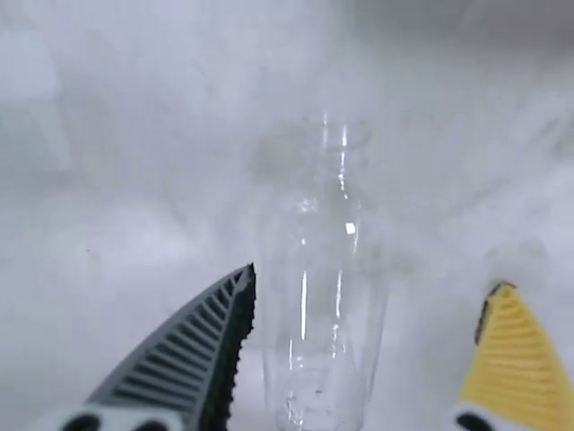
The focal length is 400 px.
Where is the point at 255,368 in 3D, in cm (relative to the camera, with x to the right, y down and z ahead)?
(-1.5, 6.8, 18.1)

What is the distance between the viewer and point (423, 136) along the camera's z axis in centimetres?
13.3

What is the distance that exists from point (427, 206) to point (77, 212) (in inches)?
4.99

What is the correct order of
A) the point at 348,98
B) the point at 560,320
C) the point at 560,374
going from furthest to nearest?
the point at 560,320
the point at 348,98
the point at 560,374

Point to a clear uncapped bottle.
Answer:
(323, 297)

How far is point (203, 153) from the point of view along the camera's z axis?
13.8 cm

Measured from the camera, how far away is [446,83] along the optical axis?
0.126 metres

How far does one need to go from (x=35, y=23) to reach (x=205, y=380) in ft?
0.379

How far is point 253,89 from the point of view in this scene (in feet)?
0.422

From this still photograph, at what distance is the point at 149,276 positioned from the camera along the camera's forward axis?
160 mm

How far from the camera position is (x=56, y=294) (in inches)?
6.50

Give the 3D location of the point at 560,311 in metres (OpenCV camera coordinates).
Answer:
(0.109, 0.039, 0.163)

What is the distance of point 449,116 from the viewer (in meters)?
0.130

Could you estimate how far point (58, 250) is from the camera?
15.6 cm

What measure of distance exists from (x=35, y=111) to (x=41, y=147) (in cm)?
1.2

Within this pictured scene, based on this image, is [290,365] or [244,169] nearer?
[244,169]

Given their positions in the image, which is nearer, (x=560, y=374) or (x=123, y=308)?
(x=560, y=374)

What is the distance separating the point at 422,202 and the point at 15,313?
0.558ft
